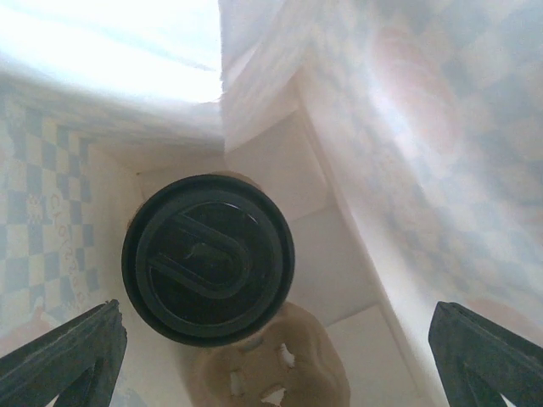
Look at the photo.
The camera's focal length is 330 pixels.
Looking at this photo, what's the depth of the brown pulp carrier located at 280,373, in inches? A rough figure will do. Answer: ~11 in.
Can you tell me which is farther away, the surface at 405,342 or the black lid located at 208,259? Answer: The surface at 405,342.
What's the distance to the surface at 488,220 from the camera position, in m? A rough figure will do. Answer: ~0.12 m.
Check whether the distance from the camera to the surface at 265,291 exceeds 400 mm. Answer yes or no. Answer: No.
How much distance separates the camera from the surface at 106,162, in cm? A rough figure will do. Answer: ~21 cm.
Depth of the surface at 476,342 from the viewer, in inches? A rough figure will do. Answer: ~3 in.
